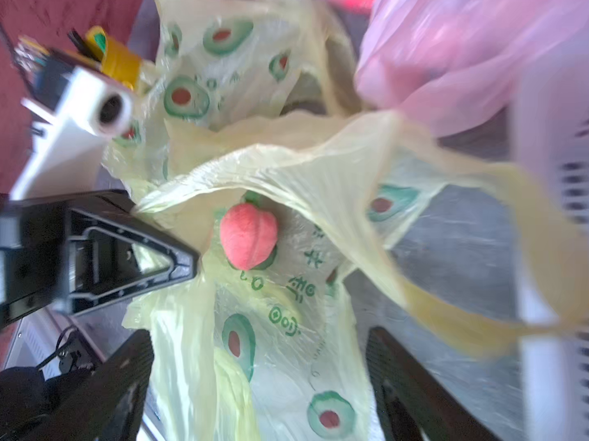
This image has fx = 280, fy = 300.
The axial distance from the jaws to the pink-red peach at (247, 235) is 15.7 cm.
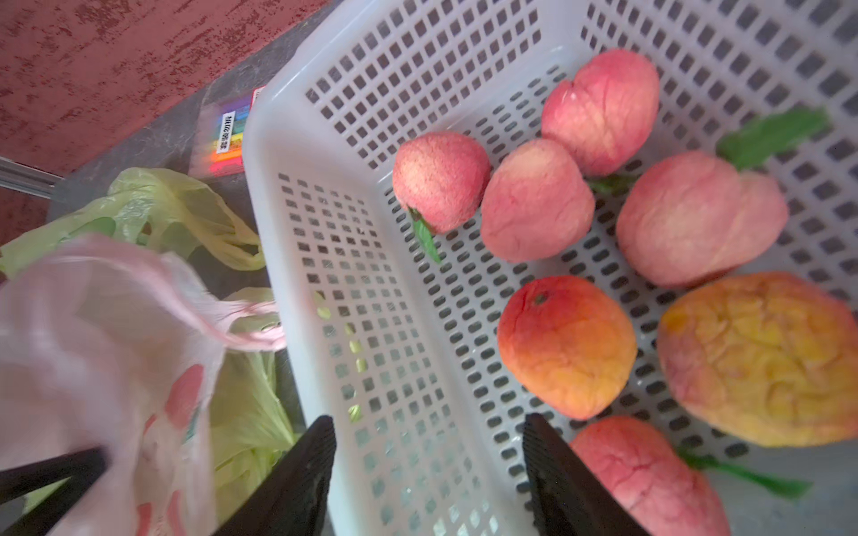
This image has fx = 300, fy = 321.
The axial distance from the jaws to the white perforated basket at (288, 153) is 15.3 cm.
